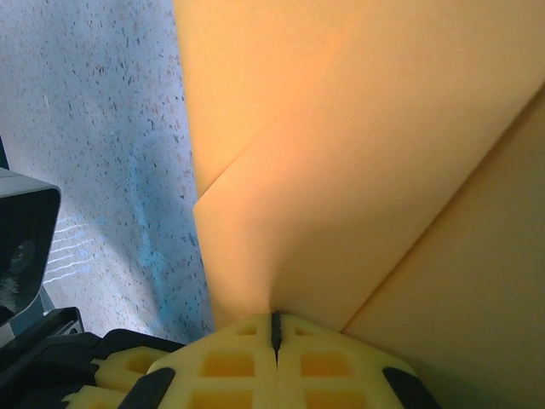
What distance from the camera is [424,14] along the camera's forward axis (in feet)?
0.163

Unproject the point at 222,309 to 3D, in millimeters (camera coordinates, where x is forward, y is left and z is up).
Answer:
(113, 17, -34)

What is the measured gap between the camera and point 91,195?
0.676 ft

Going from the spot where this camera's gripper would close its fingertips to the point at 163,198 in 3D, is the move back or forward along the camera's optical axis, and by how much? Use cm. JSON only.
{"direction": "forward", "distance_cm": 3.9}

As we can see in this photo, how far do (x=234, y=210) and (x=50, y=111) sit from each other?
214 mm

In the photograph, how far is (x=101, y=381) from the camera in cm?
10.4

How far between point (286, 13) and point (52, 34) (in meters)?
0.185

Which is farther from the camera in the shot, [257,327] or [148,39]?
[148,39]

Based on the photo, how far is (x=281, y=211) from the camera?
8.0 cm

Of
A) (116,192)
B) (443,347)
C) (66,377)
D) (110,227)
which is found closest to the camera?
(443,347)

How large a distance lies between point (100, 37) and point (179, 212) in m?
0.085

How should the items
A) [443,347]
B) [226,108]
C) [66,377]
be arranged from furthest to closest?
[66,377]
[226,108]
[443,347]

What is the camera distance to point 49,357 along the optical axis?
10.7 cm

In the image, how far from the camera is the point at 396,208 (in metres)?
0.060

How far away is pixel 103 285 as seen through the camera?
23.9 cm

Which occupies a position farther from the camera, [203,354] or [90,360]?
[90,360]

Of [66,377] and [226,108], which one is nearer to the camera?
[226,108]

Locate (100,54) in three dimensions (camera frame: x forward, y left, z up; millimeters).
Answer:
(144, 76, 67)

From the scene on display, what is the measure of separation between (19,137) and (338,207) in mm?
419

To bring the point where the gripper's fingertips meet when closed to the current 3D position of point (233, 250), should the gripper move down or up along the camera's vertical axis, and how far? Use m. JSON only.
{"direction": "up", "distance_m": 0.022}

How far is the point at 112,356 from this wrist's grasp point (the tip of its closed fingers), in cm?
6.3

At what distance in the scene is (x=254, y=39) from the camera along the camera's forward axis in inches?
2.90

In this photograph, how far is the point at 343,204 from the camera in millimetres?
68

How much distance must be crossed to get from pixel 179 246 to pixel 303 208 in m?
0.073

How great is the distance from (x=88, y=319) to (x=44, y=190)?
0.265m

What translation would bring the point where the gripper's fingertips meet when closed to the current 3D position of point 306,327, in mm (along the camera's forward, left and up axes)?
(-13, -6, 6)

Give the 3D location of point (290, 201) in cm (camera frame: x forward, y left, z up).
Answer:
(7.7, -0.4, 0.1)
